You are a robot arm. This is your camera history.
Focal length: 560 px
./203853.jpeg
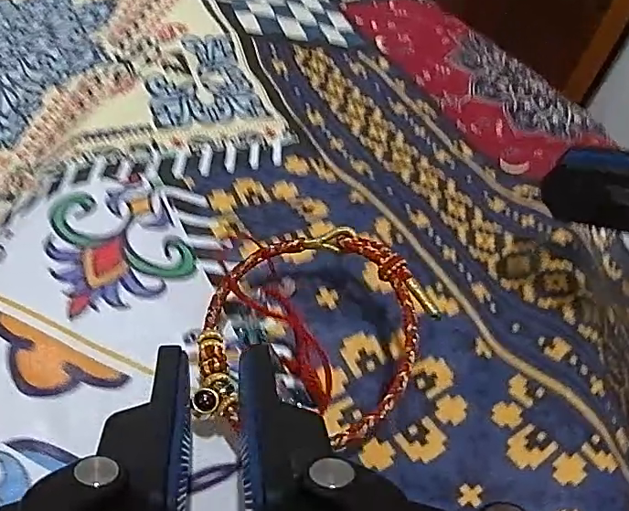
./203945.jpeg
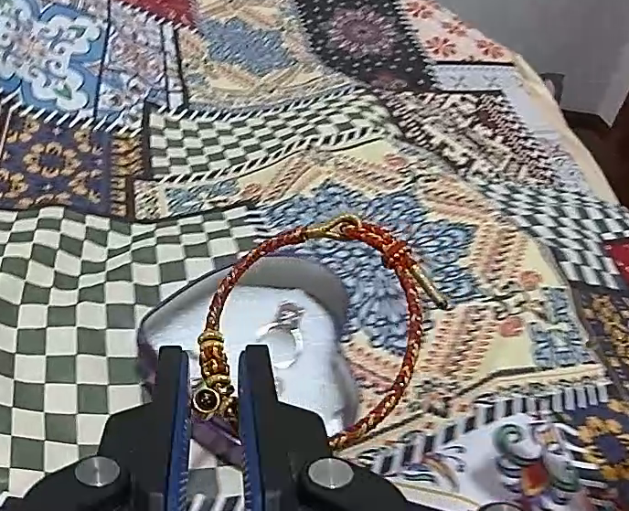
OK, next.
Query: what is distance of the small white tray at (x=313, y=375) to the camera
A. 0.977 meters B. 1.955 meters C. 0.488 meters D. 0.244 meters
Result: D.
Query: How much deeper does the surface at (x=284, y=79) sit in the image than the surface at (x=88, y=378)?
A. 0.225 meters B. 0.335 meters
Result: B.
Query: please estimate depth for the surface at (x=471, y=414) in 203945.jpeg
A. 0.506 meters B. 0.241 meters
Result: B.
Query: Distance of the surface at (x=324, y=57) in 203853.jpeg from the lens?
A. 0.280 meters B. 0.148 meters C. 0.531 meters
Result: A.
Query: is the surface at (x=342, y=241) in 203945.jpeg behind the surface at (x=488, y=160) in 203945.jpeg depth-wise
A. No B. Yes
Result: A.
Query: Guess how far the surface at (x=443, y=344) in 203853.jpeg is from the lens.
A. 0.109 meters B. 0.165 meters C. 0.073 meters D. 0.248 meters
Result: B.
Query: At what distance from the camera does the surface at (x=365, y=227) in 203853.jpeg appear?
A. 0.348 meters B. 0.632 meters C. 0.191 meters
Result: C.
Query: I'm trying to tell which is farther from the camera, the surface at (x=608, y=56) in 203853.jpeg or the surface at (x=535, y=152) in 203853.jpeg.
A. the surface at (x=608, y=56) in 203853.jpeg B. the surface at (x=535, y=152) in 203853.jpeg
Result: A.
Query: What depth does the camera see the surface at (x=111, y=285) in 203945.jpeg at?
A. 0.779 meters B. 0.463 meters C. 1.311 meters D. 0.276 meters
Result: D.
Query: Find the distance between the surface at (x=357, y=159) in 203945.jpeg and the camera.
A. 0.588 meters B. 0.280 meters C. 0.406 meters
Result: C.
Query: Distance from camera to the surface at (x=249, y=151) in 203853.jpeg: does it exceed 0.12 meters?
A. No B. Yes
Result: B.
